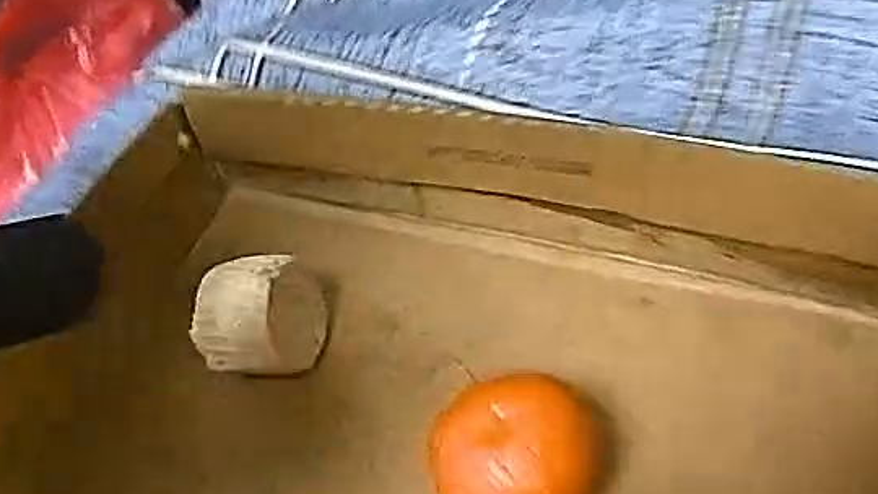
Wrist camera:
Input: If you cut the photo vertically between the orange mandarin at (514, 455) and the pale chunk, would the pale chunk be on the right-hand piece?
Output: no
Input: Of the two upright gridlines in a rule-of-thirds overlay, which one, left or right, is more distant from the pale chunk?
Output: right
